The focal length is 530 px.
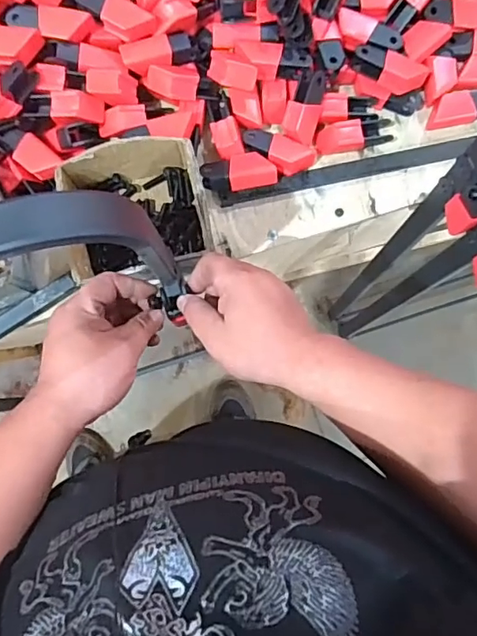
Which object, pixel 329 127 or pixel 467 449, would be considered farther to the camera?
pixel 329 127

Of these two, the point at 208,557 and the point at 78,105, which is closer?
the point at 208,557

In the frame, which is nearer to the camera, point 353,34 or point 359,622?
point 359,622

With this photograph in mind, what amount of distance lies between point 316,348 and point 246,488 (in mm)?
130

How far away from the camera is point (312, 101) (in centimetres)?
58.6

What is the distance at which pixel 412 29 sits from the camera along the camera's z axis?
0.596 meters

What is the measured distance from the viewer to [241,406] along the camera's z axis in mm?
1333

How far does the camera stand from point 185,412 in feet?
4.406

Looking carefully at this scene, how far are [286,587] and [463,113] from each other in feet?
1.887

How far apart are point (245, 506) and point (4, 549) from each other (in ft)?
0.562

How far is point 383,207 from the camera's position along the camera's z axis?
628mm

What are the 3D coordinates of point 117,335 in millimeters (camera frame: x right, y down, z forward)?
(-99, 14, 434)

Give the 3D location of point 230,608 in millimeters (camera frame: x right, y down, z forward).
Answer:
(-3, 134, 255)

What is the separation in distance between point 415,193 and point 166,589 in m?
0.524

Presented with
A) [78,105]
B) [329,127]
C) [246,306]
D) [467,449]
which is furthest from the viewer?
[329,127]

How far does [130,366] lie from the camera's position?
0.424 m

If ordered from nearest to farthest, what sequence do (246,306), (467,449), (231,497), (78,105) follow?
(231,497) < (467,449) < (246,306) < (78,105)

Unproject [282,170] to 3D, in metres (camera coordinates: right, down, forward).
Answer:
(0.052, -0.174, 0.607)

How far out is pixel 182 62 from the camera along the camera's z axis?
0.596 metres

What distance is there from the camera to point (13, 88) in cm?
55.6

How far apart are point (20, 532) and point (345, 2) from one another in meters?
0.621

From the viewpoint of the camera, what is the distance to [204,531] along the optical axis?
0.946 feet

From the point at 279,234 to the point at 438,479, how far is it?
34.8cm
